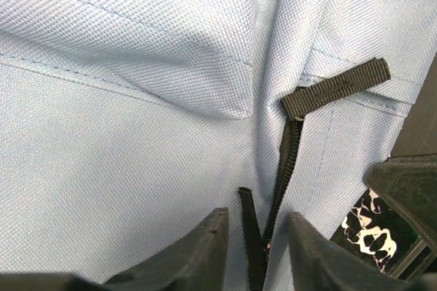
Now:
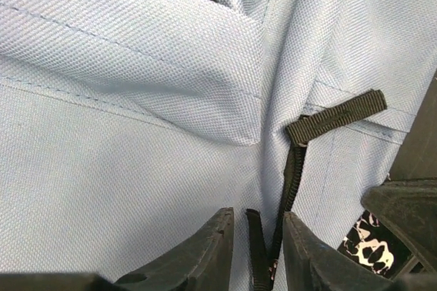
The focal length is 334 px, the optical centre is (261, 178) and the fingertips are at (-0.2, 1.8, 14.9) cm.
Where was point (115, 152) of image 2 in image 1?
[104, 130]
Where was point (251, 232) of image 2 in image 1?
[243, 209]
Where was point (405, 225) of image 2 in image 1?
[410, 204]
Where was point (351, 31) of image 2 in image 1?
out of view
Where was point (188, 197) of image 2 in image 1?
[179, 176]
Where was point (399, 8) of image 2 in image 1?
out of view
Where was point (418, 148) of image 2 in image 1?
[421, 131]
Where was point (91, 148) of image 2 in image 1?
[77, 126]
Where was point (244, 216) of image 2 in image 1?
[237, 195]
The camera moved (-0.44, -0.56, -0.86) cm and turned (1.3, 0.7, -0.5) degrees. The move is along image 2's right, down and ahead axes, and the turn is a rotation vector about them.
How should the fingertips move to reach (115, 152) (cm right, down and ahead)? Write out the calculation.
In image 1: (104, 130)
Lens distortion: small
Without the rotation = (104, 130) rotated by (-1.3, -0.7, 0.5) degrees = (100, 136)
Disparity in y = 136 - 152 = -16 px
Pixels from centre = 136 - 178 = -42 px
Depth = (focal length * move down - pixels from centre * move ahead) / disparity = (334 * (-0.56) - (-42) * (-0.86)) / (-16) = (-187.04 - 36.12) / (-16) = -223.16 / (-16) = 13.9 cm
Right of the camera = (x - centre x) * depth / focal length = (115 - 261) * 13.9 / 334 = -6.1 cm
Down from the camera = (y - centre y) * depth / focal length = (152 - 178) * 13.9 / 334 = -1.1 cm
From the fingertips = (right, down, depth) - fingertips = (-6.1, -1.1, 13.9) - (-0.2, 1.8, 14.9) = (-5.9, -2.9, -1.0) cm
Would the fingertips close on that exact spot? no
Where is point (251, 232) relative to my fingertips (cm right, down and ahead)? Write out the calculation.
In image 1: (243, 209)
Lens distortion: too large to triangulate
Estimated depth: about 15.8 cm
Right of the camera = (x - centre x) * depth / focal length = (251 - 261) * 15.8 / 334 = -0.5 cm
Down from the camera = (y - centre y) * depth / focal length = (232 - 178) * 15.8 / 334 = 2.6 cm
From the fingertips = (right, down, depth) - fingertips = (-0.5, 2.6, 15.8) - (-0.2, 1.8, 14.9) = (-0.3, 0.8, 0.9) cm
Would the fingertips close on that exact spot? maybe
